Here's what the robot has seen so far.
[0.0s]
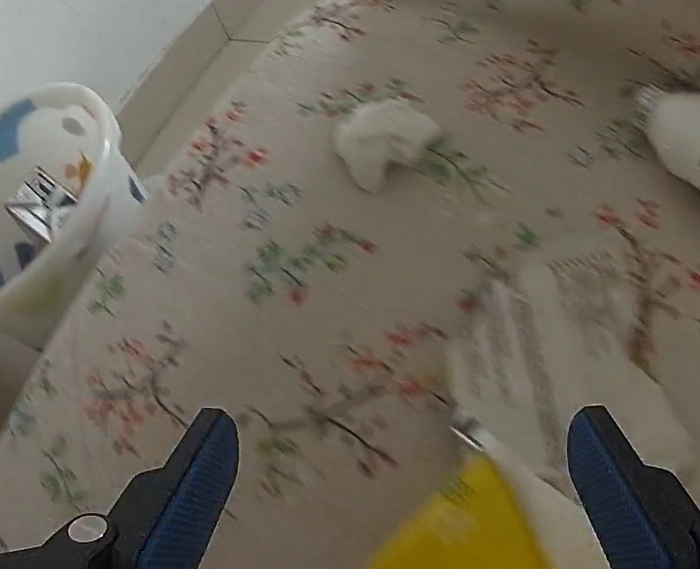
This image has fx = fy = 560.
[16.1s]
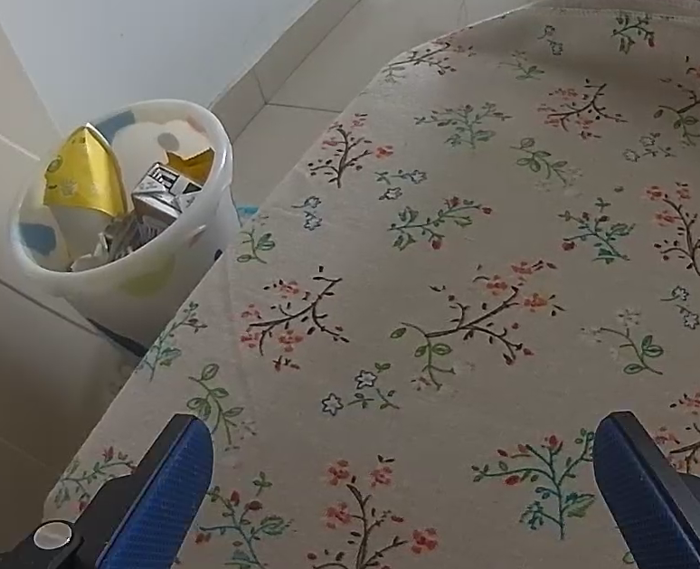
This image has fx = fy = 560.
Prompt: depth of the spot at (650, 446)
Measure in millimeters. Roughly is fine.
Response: 87

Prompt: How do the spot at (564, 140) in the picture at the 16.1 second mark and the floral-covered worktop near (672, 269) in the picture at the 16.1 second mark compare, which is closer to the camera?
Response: floral-covered worktop near (672, 269) in the picture at the 16.1 second mark

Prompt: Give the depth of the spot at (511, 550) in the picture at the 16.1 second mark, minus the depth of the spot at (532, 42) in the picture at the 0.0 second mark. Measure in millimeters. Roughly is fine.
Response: -57

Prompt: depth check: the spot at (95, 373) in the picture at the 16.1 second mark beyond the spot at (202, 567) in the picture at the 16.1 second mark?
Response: Yes

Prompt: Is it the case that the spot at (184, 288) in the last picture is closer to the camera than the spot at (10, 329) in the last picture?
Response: Yes

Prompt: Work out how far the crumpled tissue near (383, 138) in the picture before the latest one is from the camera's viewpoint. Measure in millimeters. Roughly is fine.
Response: 222

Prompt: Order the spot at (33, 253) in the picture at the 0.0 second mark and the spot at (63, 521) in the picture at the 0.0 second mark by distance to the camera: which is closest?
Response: spot at (63, 521) in the picture at the 0.0 second mark

